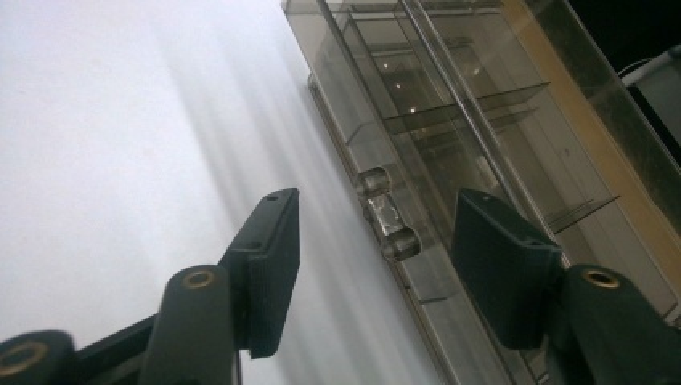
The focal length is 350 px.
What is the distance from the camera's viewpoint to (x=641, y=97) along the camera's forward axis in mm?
1301

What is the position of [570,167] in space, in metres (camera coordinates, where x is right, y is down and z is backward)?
(0.151, -0.016, -0.227)

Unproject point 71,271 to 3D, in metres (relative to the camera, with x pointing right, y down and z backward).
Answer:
(-0.124, 0.037, -0.160)

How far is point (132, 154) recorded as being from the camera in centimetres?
18.8

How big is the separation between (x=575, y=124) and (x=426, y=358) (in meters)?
0.175

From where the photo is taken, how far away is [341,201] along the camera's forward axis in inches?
8.83

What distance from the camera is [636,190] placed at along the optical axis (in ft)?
0.664

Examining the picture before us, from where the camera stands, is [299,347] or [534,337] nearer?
[534,337]

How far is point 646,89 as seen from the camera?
1278 mm

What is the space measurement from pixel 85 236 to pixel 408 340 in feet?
0.596

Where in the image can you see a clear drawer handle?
(387, 217)

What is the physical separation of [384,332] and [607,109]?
18.8cm

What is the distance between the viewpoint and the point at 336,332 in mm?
194

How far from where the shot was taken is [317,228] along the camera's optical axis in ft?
0.696

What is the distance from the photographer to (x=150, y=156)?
0.626 ft

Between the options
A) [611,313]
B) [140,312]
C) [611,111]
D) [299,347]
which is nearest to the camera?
[611,313]

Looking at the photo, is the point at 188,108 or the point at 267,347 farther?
the point at 188,108

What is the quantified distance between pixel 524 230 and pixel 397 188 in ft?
0.354
